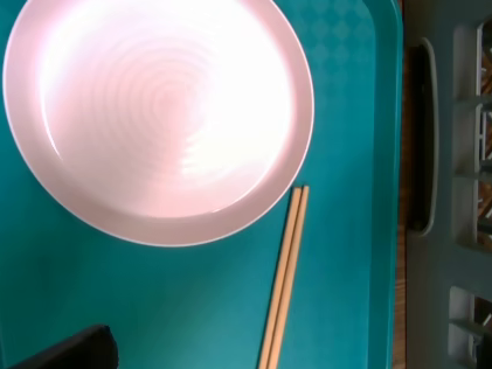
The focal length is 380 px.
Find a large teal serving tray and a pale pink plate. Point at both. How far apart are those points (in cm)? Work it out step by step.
Large teal serving tray: at (48, 278), depth ≈ 24.9 cm
Pale pink plate: at (158, 86), depth ≈ 25.1 cm
Difference in the image plane ≈ 14.6 cm
Depth difference = 25.1 - 24.9 = 0.2 cm
Distance = sqrt(difference in the image plane^2 + depth difference^2) = sqrt(14.6^2 + 0.2^2) = 14.6 cm
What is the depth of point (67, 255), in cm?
25.1
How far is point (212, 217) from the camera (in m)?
0.269
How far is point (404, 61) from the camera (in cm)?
30.6
